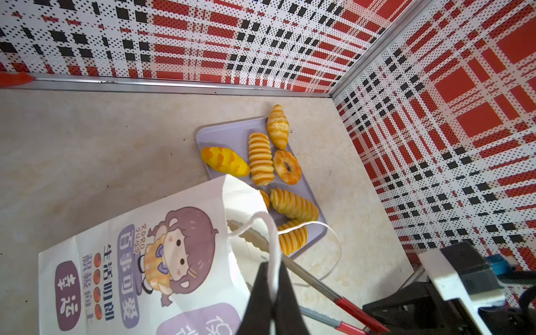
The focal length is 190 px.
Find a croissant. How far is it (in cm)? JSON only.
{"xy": [278, 122], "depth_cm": 55.9}
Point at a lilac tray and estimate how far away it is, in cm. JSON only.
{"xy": [227, 135], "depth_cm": 52.4}
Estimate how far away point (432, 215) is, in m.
0.653
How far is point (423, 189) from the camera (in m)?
0.665
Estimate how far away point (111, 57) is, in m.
0.439
